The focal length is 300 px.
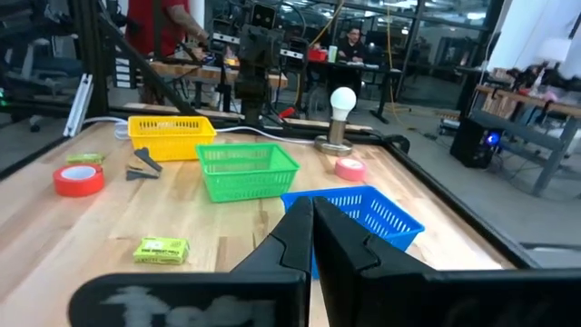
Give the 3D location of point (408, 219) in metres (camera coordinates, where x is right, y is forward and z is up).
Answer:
(0.152, 0.377, -0.072)

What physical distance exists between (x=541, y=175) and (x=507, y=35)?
1.87 metres

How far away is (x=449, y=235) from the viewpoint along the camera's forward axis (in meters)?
0.46

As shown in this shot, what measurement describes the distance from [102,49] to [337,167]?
0.58 metres

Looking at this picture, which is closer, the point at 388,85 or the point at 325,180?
the point at 325,180

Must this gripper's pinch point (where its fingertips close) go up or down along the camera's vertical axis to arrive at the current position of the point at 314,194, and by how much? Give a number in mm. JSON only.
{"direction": "down", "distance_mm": 26}

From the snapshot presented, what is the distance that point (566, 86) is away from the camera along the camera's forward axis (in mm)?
2857

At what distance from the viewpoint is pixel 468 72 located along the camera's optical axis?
4229 mm

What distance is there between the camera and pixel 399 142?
81.1cm

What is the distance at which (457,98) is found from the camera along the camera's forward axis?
445.9 centimetres

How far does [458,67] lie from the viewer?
4.24 metres

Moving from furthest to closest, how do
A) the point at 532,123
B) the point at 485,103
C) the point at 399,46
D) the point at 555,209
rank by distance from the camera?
the point at 399,46 > the point at 485,103 > the point at 532,123 > the point at 555,209

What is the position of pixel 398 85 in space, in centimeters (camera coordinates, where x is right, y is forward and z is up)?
(159.9, 432.5, 112.8)

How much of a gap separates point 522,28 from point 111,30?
175.67 inches

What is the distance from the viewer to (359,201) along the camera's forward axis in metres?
0.45

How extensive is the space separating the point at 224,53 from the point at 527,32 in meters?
4.36

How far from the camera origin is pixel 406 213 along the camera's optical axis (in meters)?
0.38

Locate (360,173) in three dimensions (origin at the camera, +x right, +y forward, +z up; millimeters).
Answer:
(142, 593, -20)

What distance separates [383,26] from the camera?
3.78 metres

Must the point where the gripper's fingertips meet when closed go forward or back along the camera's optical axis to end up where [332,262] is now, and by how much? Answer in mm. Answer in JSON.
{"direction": "back", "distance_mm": 29}

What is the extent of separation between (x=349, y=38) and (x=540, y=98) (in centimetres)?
208.0

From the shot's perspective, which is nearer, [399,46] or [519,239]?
[519,239]

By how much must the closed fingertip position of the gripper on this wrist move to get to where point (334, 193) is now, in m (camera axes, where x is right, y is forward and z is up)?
(0.054, 0.316, -0.024)

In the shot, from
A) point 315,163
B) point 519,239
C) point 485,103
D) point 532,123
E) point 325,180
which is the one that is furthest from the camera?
point 485,103

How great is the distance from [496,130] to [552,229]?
4.067 ft

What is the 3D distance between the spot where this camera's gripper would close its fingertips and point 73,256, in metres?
0.34

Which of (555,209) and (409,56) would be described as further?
(409,56)
